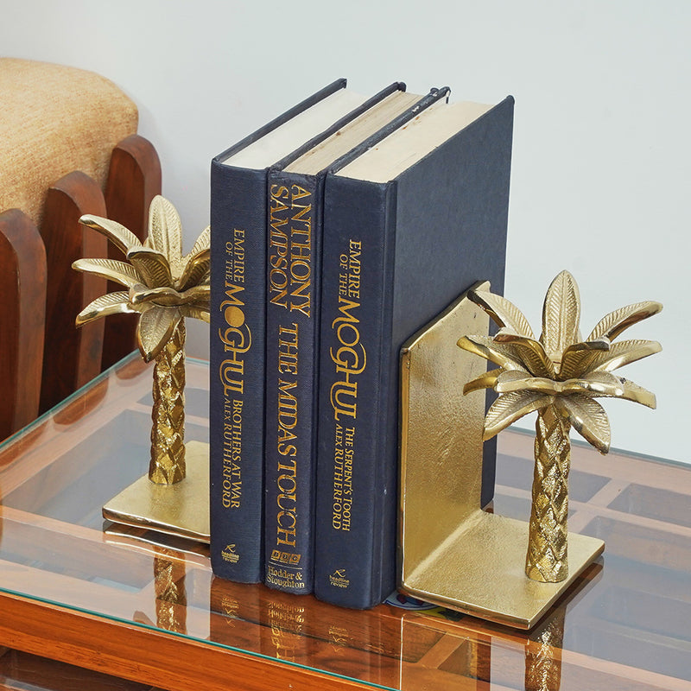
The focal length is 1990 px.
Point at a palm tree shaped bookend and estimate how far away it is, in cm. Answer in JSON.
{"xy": [460, 429], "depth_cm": 115.9}
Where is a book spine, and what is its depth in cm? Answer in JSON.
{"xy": [356, 397], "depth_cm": 106.5}
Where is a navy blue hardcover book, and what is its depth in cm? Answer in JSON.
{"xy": [380, 304], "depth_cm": 104.4}
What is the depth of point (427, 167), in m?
1.055
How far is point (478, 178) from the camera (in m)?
1.131
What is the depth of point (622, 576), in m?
1.159
